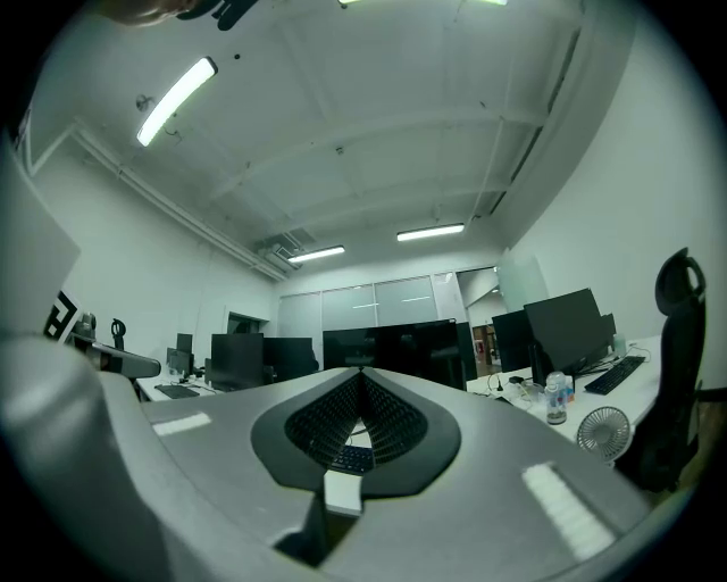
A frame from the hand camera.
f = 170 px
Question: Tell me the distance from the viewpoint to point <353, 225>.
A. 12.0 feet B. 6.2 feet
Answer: A. 12.0 feet

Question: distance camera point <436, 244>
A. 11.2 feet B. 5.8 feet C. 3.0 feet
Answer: A. 11.2 feet

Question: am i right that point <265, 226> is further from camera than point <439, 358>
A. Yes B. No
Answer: A. Yes

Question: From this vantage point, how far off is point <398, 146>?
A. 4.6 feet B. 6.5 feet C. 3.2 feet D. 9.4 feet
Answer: B. 6.5 feet

